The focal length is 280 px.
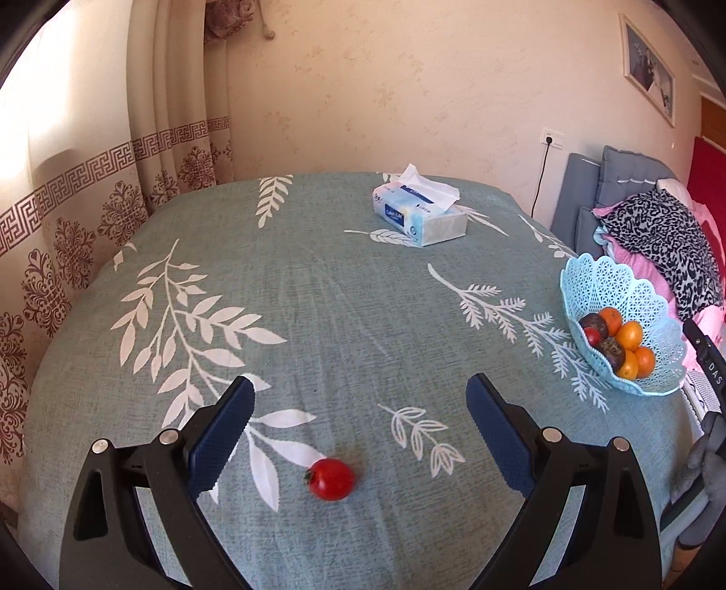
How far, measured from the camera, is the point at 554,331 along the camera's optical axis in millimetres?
264

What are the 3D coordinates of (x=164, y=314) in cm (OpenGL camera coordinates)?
(-21.5, -1.7, -25.2)

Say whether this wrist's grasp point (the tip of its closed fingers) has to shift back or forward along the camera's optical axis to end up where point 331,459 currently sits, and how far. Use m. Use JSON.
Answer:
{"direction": "forward", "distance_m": 0.023}

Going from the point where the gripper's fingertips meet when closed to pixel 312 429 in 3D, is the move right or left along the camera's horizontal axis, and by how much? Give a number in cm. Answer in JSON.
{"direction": "left", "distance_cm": 3.4}

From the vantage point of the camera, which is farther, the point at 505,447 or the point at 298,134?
the point at 298,134

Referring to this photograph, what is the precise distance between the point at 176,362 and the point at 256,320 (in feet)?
0.30

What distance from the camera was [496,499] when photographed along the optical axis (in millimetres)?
141

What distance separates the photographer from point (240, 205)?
0.44 meters

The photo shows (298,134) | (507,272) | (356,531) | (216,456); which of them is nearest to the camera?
(216,456)

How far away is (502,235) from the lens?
1.373ft

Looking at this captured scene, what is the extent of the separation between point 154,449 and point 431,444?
17.7cm

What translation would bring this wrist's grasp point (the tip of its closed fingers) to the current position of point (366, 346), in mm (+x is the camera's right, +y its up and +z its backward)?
(6, -6, -115)

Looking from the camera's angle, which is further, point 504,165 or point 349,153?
point 504,165

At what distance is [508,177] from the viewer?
117.6 centimetres

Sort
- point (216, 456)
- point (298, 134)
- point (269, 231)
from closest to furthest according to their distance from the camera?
point (216, 456), point (269, 231), point (298, 134)

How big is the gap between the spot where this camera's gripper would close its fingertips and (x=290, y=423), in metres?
0.09

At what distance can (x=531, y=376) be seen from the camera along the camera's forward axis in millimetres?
220

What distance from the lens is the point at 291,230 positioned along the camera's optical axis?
1.277 feet

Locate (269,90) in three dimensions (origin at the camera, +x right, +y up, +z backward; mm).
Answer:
(-351, 808, -819)

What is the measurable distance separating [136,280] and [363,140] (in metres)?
1.01

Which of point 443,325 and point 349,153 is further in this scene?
point 349,153

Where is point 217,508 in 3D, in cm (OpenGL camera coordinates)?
(-9.4, -13.8, -12.8)

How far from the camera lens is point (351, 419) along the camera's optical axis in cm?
19.3

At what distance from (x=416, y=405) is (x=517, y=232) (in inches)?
15.22

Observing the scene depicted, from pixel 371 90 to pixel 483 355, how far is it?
1089mm

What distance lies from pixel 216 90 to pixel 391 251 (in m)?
0.98

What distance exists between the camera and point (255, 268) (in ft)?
1.05
